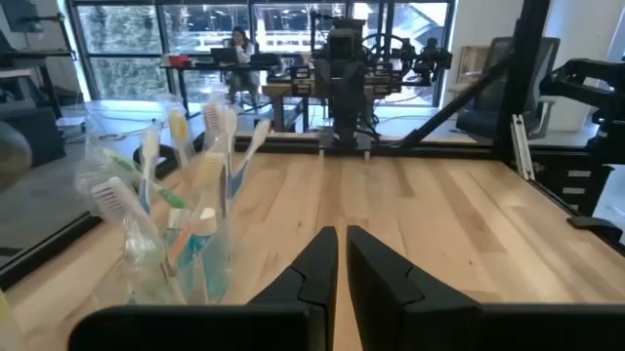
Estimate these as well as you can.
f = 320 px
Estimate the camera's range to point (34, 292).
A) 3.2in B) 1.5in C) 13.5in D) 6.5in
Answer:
C)
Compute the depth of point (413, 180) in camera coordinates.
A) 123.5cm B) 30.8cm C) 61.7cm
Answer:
C)
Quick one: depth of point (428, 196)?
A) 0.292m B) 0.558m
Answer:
B)
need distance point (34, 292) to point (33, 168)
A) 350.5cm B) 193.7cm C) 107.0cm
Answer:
A)
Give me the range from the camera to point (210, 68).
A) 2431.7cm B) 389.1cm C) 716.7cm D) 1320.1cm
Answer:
B)
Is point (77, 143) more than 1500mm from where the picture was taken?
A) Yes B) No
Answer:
A)
